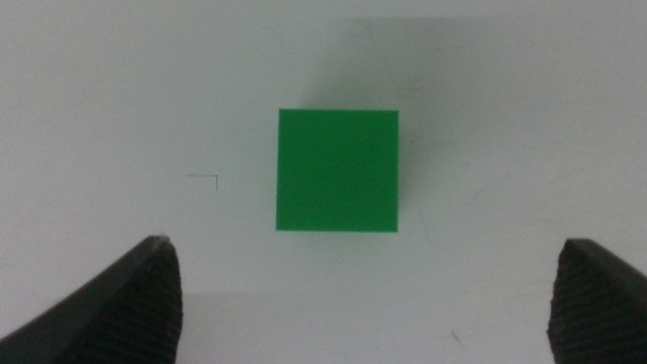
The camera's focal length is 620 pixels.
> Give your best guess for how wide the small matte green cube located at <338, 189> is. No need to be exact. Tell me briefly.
Around 5 cm, I'd say.
